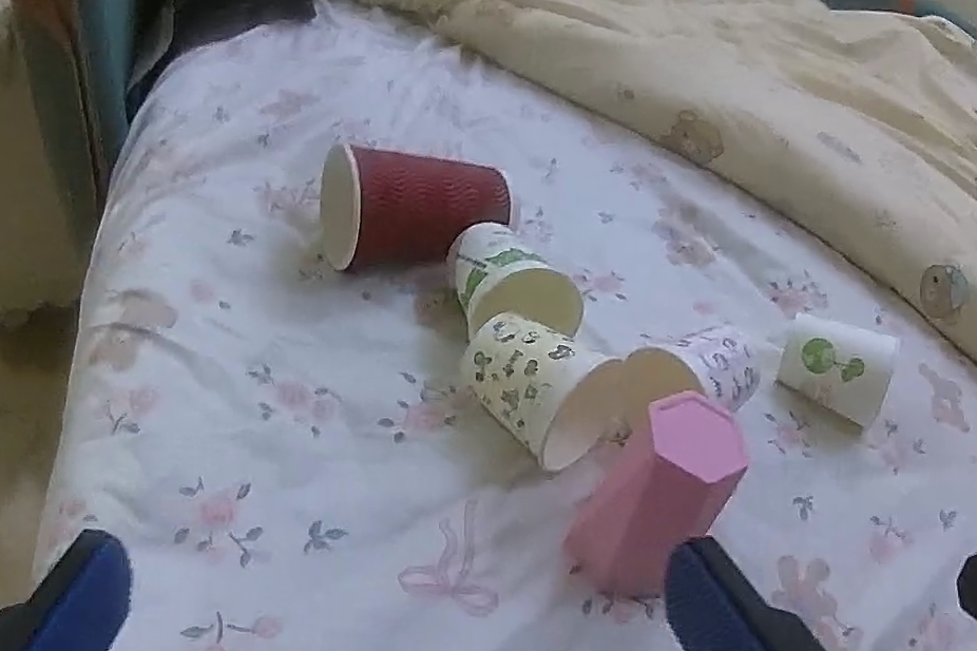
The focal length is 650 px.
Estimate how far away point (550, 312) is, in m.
0.375
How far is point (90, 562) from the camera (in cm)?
9.3
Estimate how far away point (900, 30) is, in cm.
69.1
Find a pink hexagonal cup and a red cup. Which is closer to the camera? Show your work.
Pink hexagonal cup: at (682, 466), depth ~ 24.5 cm
Red cup: at (388, 204), depth ~ 40.5 cm
Comparison: 24.5 < 40.5
Closer: pink hexagonal cup
